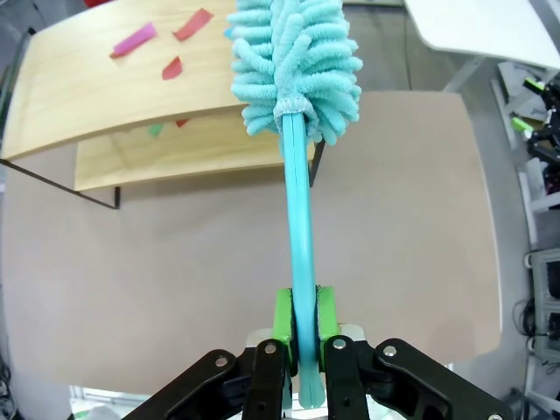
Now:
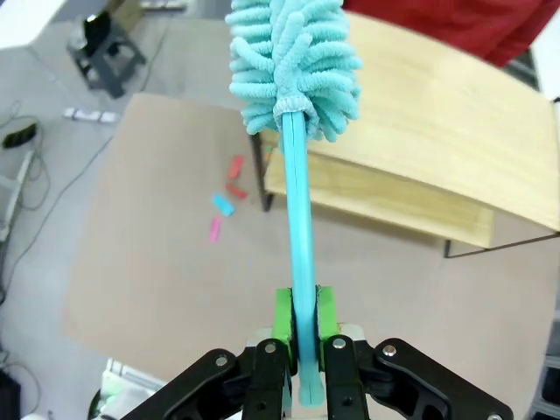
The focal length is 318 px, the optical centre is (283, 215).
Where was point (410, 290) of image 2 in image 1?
[276, 234]
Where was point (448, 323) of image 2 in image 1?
[337, 256]
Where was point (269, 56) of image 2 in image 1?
moved
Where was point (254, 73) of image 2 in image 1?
moved
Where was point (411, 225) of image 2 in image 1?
[206, 168]
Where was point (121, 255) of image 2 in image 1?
[31, 291]
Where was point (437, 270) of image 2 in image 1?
hidden
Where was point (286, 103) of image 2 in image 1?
moved
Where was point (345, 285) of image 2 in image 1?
[205, 251]
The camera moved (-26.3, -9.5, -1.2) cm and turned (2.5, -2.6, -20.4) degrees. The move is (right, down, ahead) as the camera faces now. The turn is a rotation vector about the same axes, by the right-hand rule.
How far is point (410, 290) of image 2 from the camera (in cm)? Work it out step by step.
Same point in image 1: (276, 234)
Lens distortion: too large to triangulate
Depth ~ 60.6 cm
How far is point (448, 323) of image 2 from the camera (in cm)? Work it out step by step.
Same point in image 1: (337, 256)
Lens distortion: too large to triangulate
Depth ~ 59.3 cm
